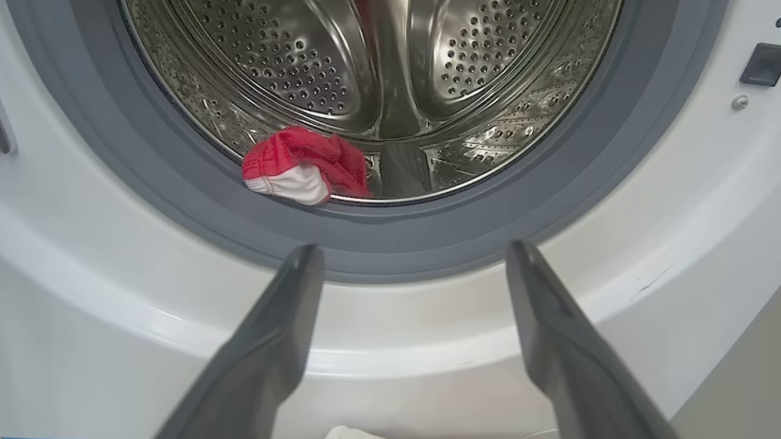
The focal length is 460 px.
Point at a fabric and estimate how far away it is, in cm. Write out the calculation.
Pixel: (301, 166)
Opposite edges: (300, 203), (316, 134)
Size in pixels = sqrt((316 - 300)**2 + (203 - 134)**2) = 71 px
Real size ~ 5.3 cm
Distance from the camera = focal length * real size / size in pixels = 460 * 5.3 / 71 = 34.3 cm
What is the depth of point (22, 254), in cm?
26.2
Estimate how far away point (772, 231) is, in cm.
29.9
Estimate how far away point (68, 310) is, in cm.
28.4
